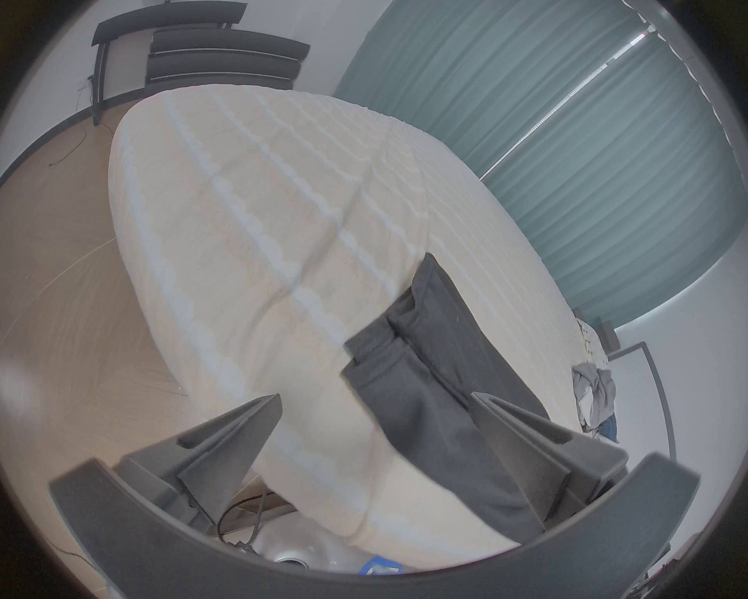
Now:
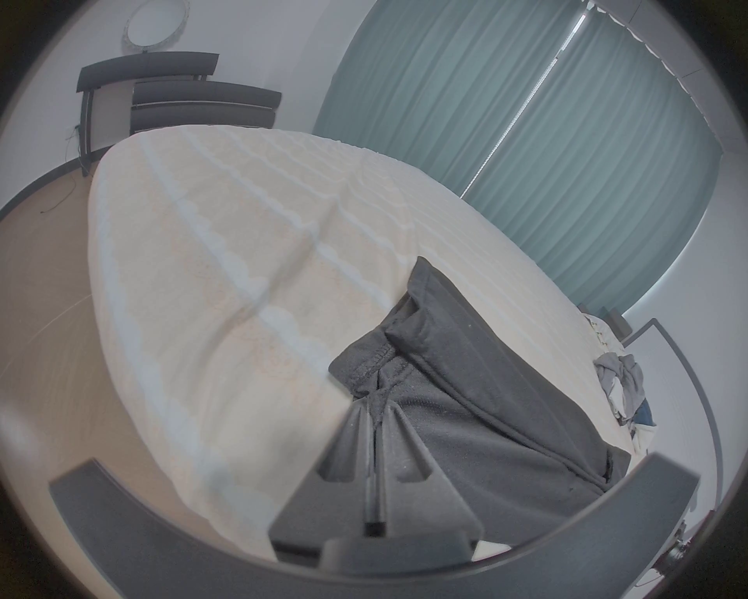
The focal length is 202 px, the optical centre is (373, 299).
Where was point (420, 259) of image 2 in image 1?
[427, 255]
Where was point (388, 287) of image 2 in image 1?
[396, 276]
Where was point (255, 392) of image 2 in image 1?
[290, 354]
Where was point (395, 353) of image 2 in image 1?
[394, 335]
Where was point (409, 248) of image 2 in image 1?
[420, 238]
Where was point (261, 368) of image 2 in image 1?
[295, 337]
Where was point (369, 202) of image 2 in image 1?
[389, 185]
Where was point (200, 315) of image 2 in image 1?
[246, 292]
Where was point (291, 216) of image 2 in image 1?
[318, 200]
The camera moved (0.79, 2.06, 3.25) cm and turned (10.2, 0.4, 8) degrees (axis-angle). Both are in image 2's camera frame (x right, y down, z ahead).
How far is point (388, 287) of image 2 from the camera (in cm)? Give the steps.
In image 1: (396, 276)
Lens distortion: small
Corrected for the turn = (396, 276) rotated by (-10.2, -0.4, -8) degrees = (394, 309)
Disparity in y = 309 − 287 = 22 px
Pixels from centre = 309 − 299 = 10 px
Depth = (focal length × move down − pixels from centre × move ahead) / disparity = (202 × 2.06 − 10 × 3.25) / 22 = (416.12 − 32.5) / 22 = 383.62 / 22 = 17.4 cm
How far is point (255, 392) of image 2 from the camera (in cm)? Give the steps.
In image 1: (290, 354)
Lens distortion: too large to triangulate
Estimated depth ≈ 8.3 cm
